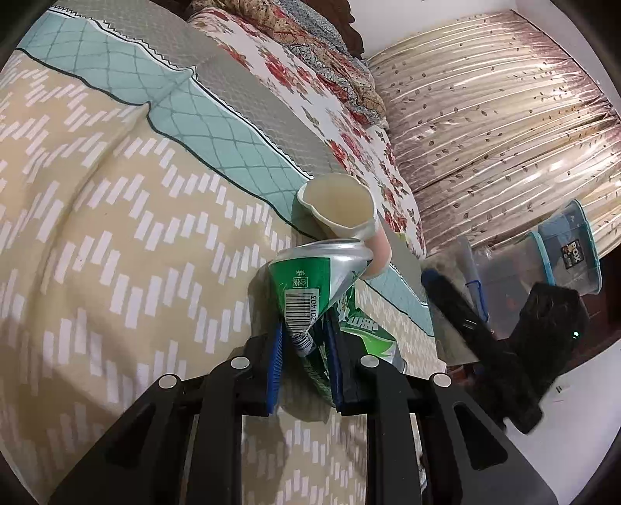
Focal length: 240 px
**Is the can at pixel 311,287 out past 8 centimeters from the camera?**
Yes

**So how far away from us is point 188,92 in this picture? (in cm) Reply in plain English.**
Along the camera's viewing axis, point 188,92 is 13.4 centimeters out.

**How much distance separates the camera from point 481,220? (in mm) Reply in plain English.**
The range from the camera to point 481,220 is 1127 millimeters.

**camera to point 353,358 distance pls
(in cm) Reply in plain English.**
The z-distance from the camera to point 353,358 is 8.6 centimeters.

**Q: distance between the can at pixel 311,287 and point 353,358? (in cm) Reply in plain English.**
The estimated distance from point 353,358 to the can at pixel 311,287 is 3.7 centimeters.

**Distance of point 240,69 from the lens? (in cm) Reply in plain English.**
The camera sees point 240,69 at a depth of 23.3 centimeters.

